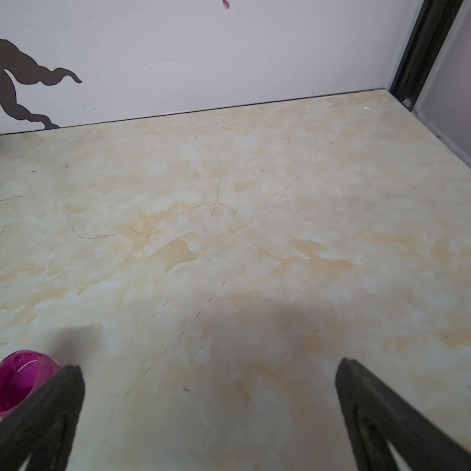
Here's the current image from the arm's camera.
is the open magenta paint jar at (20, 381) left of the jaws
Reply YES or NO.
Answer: YES
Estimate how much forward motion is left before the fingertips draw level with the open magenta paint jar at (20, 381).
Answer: 3.7cm
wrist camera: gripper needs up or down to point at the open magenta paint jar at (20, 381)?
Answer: down
